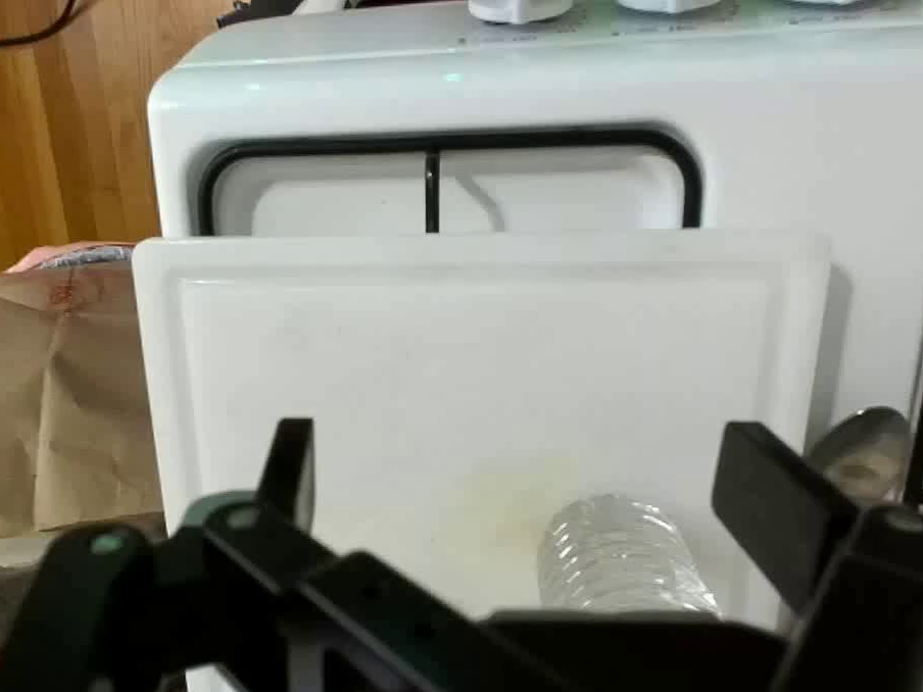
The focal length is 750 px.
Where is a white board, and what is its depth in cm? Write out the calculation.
Location: (522, 371)
Endpoints: (152, 409), (802, 430)
Apparent span = sqrt((802 - 152)^2 + (430 - 409)^2) = 650 px
Real span: about 28.5 cm
Distance = focal length * real span / apparent span = 750 * 28.5 / 650 = 32.9 cm
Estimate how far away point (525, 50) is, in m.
0.308
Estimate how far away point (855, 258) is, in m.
0.305
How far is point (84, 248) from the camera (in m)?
0.860
